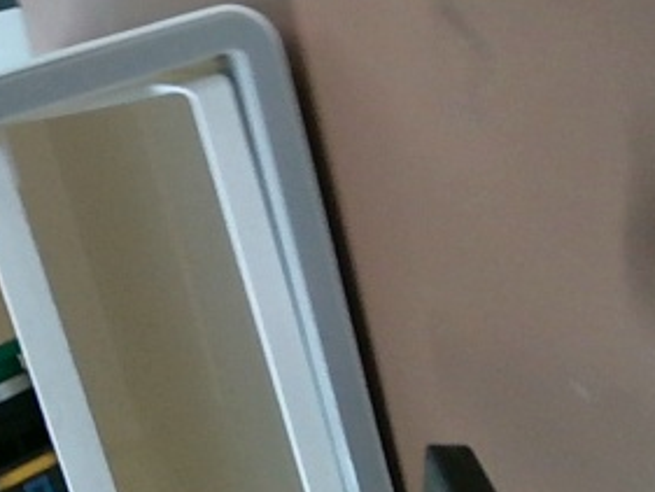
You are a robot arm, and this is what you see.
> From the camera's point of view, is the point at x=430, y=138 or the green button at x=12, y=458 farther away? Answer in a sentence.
From the camera's viewpoint, the farther of the green button at x=12, y=458 and the point at x=430, y=138 is the green button at x=12, y=458.
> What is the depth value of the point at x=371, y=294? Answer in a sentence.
The distance from the camera to the point at x=371, y=294 is 271 mm.
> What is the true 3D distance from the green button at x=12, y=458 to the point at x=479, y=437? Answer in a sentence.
The estimated distance from the point at x=479, y=437 to the green button at x=12, y=458 is 157 mm.
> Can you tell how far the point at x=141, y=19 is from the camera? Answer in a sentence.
The depth of the point at x=141, y=19 is 382 mm.
